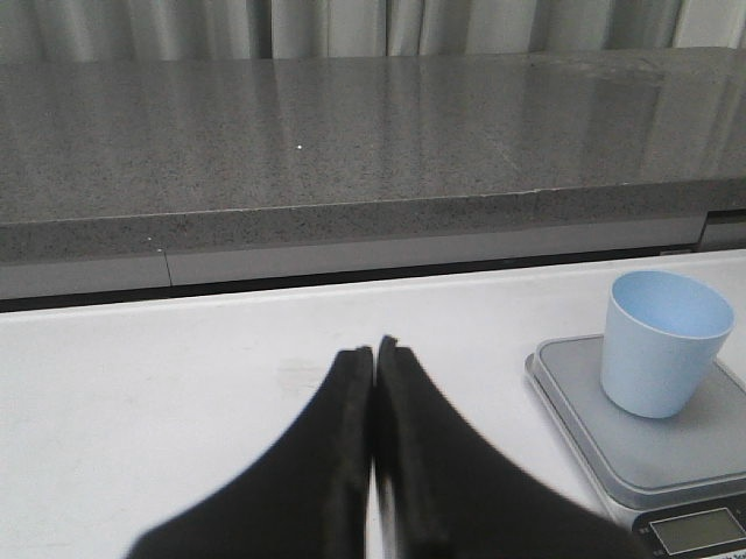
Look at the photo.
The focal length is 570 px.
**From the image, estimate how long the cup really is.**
around 10.0 cm

